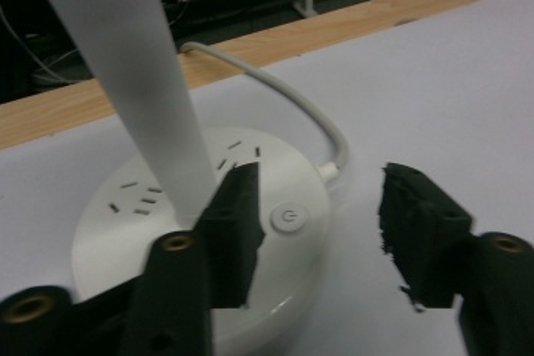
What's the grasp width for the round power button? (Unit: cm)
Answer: 1.6
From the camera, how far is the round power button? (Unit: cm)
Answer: 14.4
